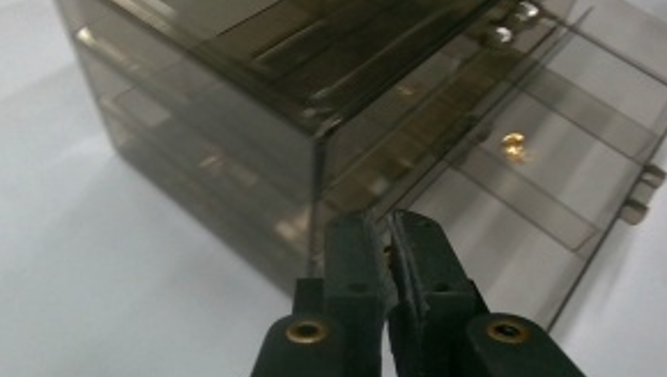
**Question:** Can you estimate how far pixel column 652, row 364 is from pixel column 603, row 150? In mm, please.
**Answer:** approx 127 mm

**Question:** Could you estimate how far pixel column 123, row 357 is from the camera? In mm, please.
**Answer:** It's 189 mm away.

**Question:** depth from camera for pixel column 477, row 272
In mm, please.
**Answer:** Maybe 229 mm.

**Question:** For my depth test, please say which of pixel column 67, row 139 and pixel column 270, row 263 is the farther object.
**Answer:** pixel column 67, row 139

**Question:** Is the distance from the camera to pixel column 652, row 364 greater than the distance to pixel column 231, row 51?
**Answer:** yes

